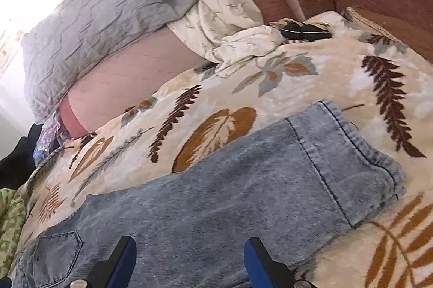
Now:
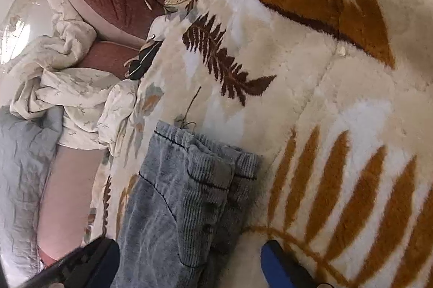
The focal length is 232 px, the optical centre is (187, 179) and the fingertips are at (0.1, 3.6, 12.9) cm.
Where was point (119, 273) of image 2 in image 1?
[201, 179]
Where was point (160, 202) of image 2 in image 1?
[299, 155]
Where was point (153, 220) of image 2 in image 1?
[285, 163]
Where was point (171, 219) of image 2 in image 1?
[318, 177]
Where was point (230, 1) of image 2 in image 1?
[422, 82]
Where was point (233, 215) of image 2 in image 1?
[375, 210]
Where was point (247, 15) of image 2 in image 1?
out of view
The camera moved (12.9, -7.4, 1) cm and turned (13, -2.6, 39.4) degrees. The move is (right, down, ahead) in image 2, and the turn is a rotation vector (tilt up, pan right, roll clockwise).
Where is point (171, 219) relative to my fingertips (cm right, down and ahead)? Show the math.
In image 1: (318, 177)
Lens distortion: too large to triangulate
Depth ≈ 18.1 cm
Right of the camera = (x - centre x) * depth / focal length = (171 - 187) * 18.1 / 232 = -1.2 cm
Down from the camera = (y - centre y) * depth / focal length = (219 - 179) * 18.1 / 232 = 3.1 cm
Offset = (right, down, depth) - fingertips = (-1.2, 3.1, 18.1) - (0.1, 3.6, 12.9) = (-1.3, -0.5, 5.2) cm
Would the fingertips close on that exact spot? no
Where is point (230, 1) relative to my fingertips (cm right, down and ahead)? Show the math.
In image 1: (422, 82)
Lens distortion: too large to triangulate
Depth ≈ 18.0 cm
Right of the camera ≈ 4.3 cm
Down from the camera ≈ -18.2 cm
Offset = (right, down, depth) - fingertips = (4.3, -18.2, 18.0) - (0.1, 3.6, 12.9) = (4.2, -21.8, 5.1) cm
Would the fingertips close on that exact spot? no
